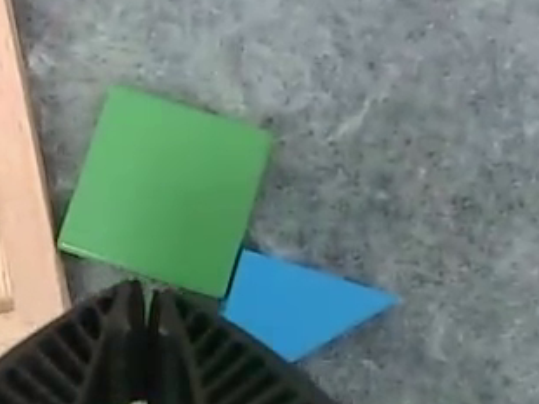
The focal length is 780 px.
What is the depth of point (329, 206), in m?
0.171
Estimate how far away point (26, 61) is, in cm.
17.1
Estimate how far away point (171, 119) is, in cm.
16.2
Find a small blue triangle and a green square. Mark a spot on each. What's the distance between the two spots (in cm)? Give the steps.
Small blue triangle: pixel (296, 309), depth ≈ 15.9 cm
Green square: pixel (173, 173), depth ≈ 16.1 cm
Gap across the image ≈ 3.7 cm
Depth gap = 16.1 − 15.9 = 0.2 cm
Total distance = √(gap across the image² + depth gap²) = √(3.7² + 0.2²) = 3.7 cm
